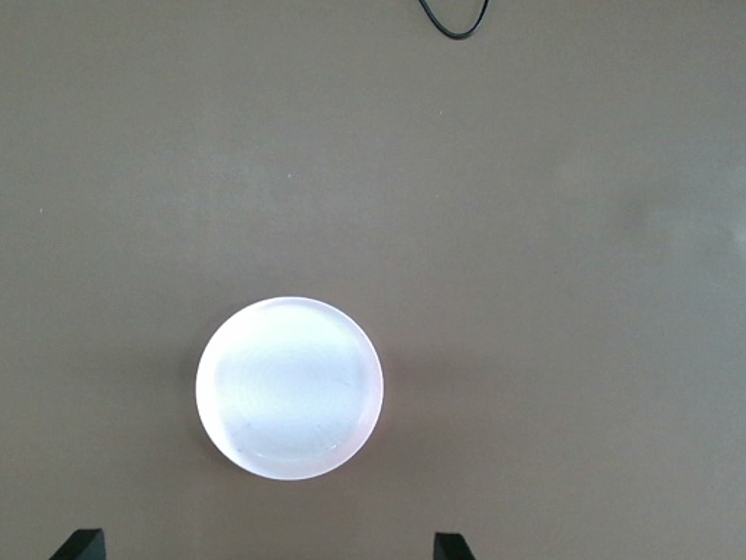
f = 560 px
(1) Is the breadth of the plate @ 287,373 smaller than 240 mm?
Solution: Yes
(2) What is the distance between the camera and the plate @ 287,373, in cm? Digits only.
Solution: 55.9
